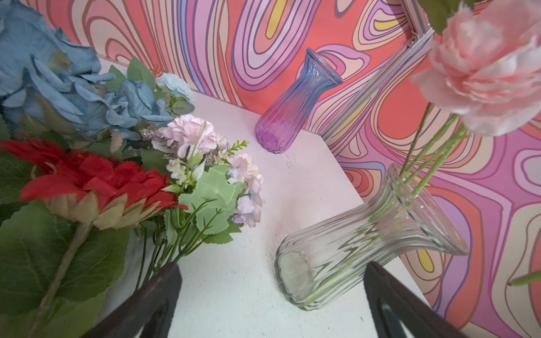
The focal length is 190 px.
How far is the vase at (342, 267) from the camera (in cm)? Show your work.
Actual size ~ 22.1 cm
Endpoints: (292, 303), (437, 203)
Apparent size = sqrt((437 - 292)**2 + (303 - 203)**2) = 176 px
Depth = focal length * actual size / apparent size = 190 * 22.1 / 176 = 23.9 cm
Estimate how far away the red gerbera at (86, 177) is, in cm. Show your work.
Actual size ~ 4.0 cm
Endpoints: (76, 220), (92, 152)
Apparent size = sqrt((92 - 76)**2 + (220 - 152)**2) = 70 px
Depth = focal length * actual size / apparent size = 190 * 4.0 / 70 = 10.9 cm
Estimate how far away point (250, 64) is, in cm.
50.6
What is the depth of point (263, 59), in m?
0.51
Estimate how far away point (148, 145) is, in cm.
18.5
